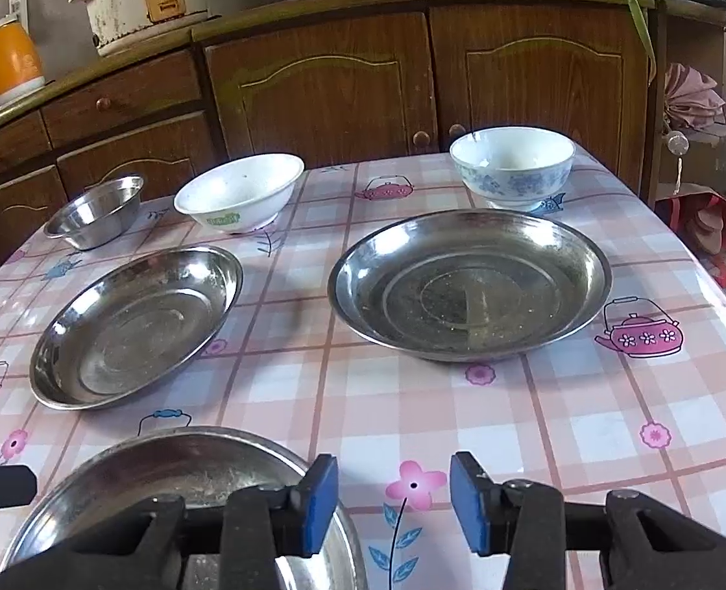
Need to know if the point at (360,333) is further from the camera than the point at (209,68). Return JSON. -> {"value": false}
farther from camera: the point at (435,409) or the point at (412,239)? Return JSON. -> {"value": "point at (412,239)"}
How far away from the viewer does the point at (115,465) sit? Answer in centimeters. Return JSON. -> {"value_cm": 26.2}
How far is the point at (412,239) away from the point at (360,333)? Answer in centimeters. Return JSON. -> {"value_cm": 15.2}
Could you figure out which of the point at (631,97) and the point at (429,247) is farther away? Return JSON. -> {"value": "point at (631,97)"}
